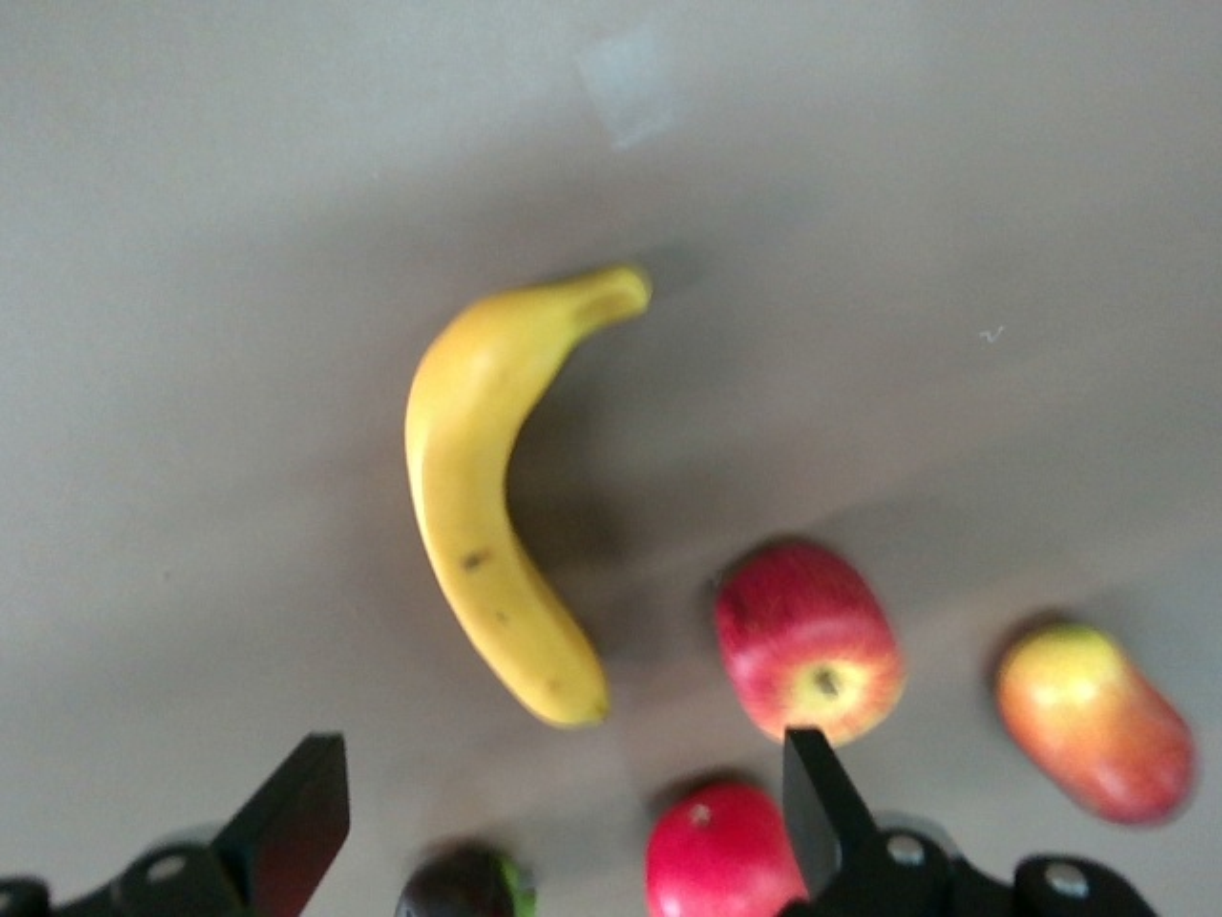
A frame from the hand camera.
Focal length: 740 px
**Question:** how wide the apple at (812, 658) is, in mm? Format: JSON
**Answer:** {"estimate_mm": 60}

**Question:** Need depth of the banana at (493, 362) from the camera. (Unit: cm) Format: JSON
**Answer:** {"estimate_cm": 23.0}

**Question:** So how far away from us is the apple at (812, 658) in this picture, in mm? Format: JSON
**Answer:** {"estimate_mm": 258}

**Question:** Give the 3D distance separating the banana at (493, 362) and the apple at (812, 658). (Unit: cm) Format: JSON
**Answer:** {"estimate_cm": 14.8}

